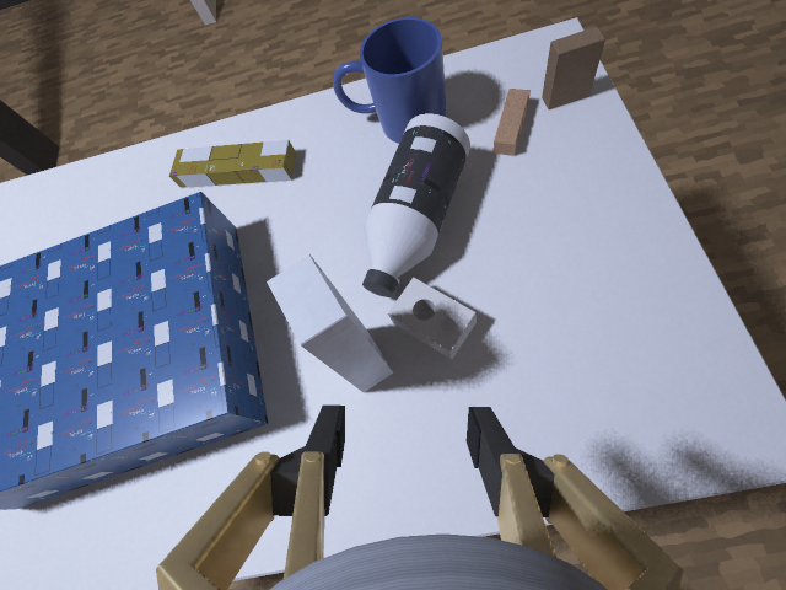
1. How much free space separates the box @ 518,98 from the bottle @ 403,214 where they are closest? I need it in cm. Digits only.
3.0
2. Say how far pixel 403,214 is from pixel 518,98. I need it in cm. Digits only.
21.1
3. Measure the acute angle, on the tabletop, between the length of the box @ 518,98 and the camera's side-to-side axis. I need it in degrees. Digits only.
72
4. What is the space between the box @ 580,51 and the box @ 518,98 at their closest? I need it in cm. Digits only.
1.5
